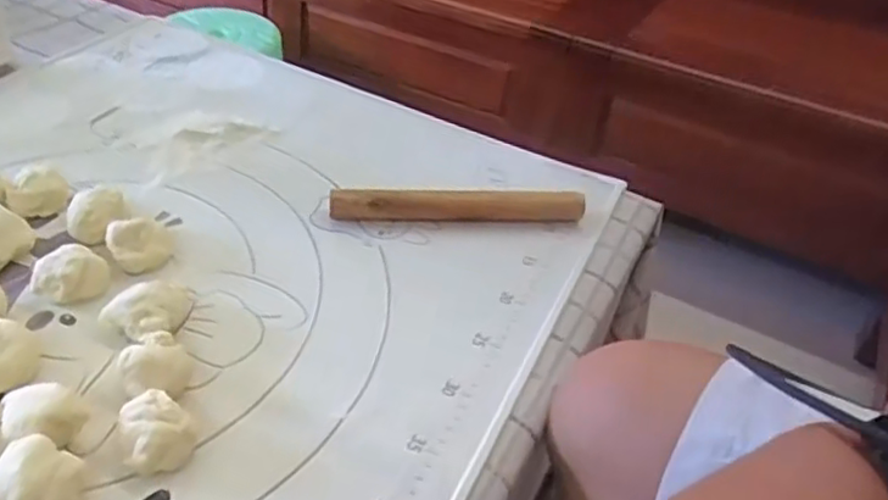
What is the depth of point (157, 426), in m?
0.419
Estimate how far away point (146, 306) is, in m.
0.498
